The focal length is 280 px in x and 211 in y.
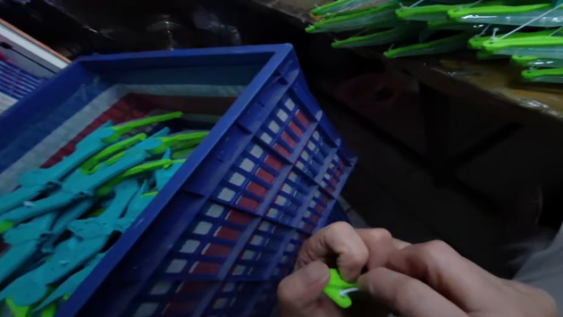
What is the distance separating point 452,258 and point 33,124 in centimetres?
91.0

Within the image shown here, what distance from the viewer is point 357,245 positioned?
167 millimetres

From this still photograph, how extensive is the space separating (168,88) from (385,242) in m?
0.697

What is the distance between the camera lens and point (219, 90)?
0.619 m

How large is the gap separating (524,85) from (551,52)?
0.390ft

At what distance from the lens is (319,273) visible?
0.524 ft

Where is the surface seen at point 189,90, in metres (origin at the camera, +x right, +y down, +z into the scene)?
(-0.194, -0.201, 0.693)

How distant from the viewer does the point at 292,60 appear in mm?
420

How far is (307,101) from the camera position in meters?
0.494

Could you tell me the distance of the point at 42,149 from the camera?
31.24 inches

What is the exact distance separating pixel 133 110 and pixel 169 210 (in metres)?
0.640

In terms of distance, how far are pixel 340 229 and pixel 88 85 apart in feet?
2.790

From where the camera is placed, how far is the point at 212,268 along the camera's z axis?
0.415m

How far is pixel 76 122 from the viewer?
31.74 inches

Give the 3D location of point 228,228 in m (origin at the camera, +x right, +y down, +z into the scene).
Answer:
(-0.068, 0.130, 0.425)

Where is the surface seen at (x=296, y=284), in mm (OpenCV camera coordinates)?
(10, 94, 163)

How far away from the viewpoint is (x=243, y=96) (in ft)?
1.243
